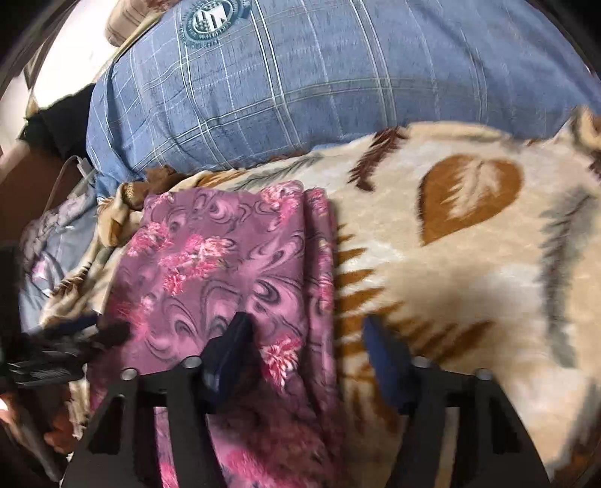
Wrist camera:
Question: The spot at (126, 286) and the spot at (374, 214): distance (centimeters)?
Answer: 24.3

Question: Is the spot at (180, 124) nearer than 20 cm to the camera or not?
Answer: no

Question: What's the length of the vector from the spot at (180, 124) to the spot at (168, 339) (centimeters)?
Answer: 37.4

Question: Tell me the distance from the camera to the spot at (301, 141). I need it in centimeters.
Answer: 31.7

Question: Between the spot at (168, 339) and the spot at (374, 214), which is at greater depth?
Answer: spot at (374, 214)

